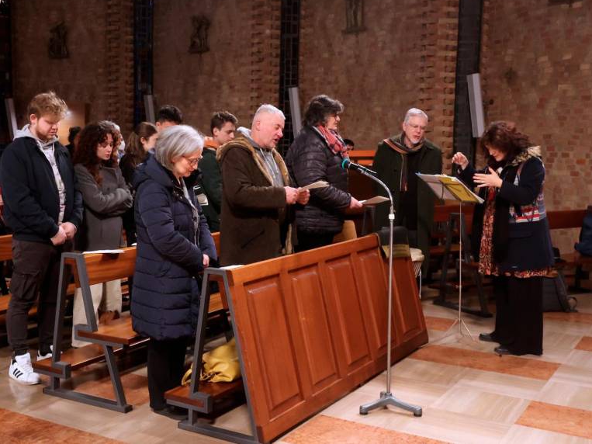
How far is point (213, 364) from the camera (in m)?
4.074
